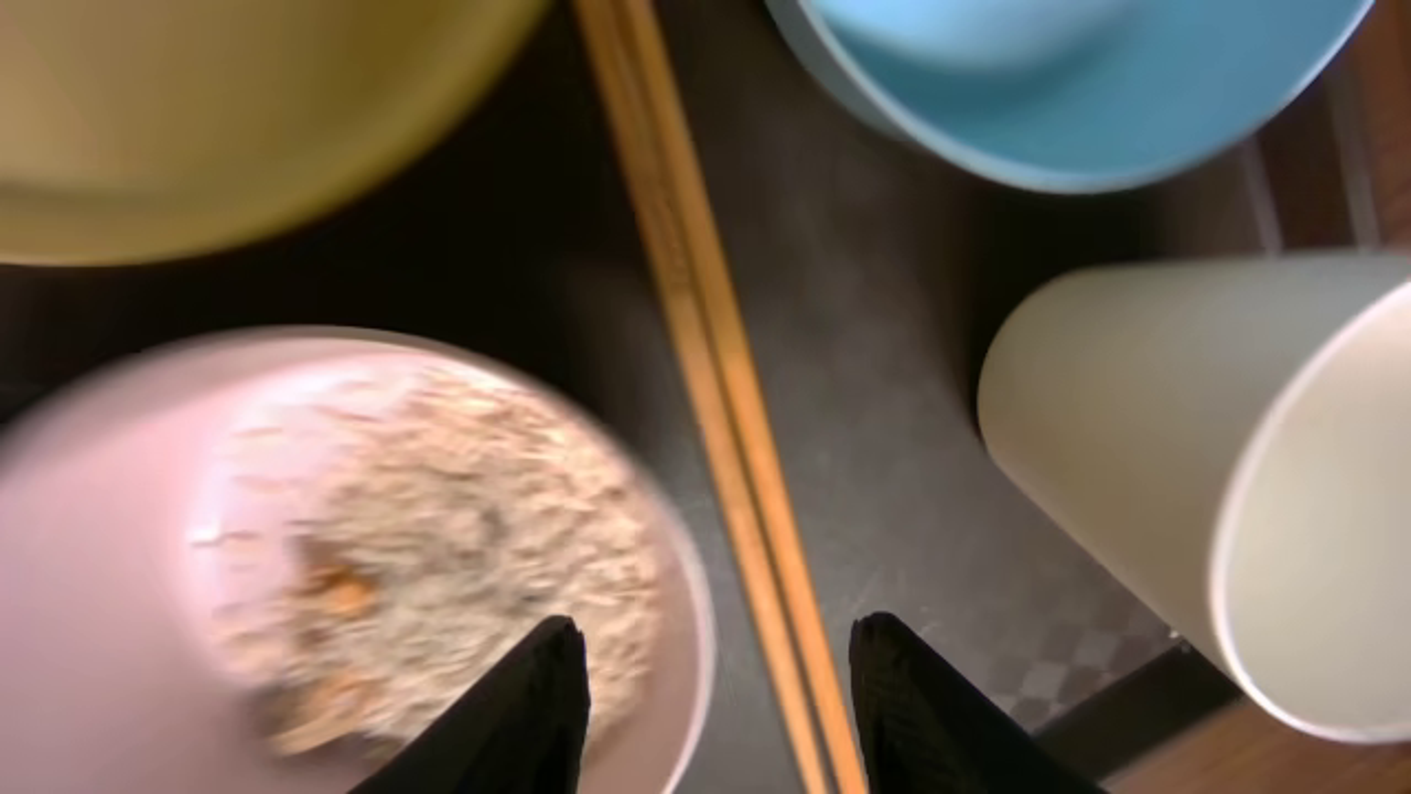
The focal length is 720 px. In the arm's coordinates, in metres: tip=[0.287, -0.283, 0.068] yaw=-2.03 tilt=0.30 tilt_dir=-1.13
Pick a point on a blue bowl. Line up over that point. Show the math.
Blue bowl: pixel (1070, 95)
Where the gripper would land: (653, 500)
Error right in the picture ~ 0.083 m
Error up in the picture ~ 0.082 m
Picture right, in the arm's axes = (cos(yaw), sin(yaw)) = (cos(-2.03), sin(-2.03)) = (-0.443, -0.896)
Picture up, in the arm's axes = (-sin(yaw), cos(yaw)) = (0.896, -0.443)
Move = error right * picture right + error up * picture up = 0.083 * (-0.443, -0.896) + 0.082 * (0.896, -0.443) = (0.037, -0.111) m
Target = tip + move = (0.287, -0.283) + (0.037, -0.111) = (0.324, -0.394) m
Length of the move = sqrt(0.037**2 + (-0.111)**2) = 0.117 m
Lined up to begin with (within 0.02 m)? 0.117 >= 0.02, so no
